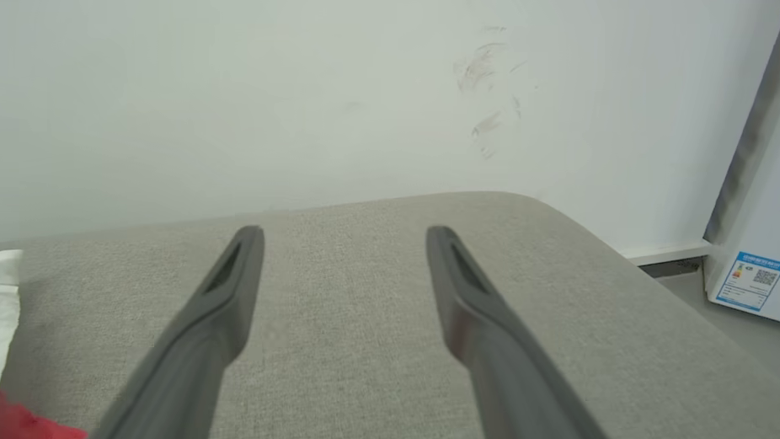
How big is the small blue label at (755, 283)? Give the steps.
Physical size ~ 7.8 cm
Edge pixels: (730, 270), (771, 291)
Size in the image = sqrt((771 - 730)**2 + (291 - 270)**2) = 46 px
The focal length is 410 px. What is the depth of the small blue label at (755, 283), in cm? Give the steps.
Distance from the camera = focal length * physical size / size in the image = 410 * 7.8 / 46 = 69.5 cm
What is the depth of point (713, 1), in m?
0.624
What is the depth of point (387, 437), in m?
0.217
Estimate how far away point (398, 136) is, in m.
0.647
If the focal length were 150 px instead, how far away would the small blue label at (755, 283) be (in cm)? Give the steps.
Distance from the camera = focal length * physical size / size in the image = 150 * 7.8 / 46 = 25.4 cm
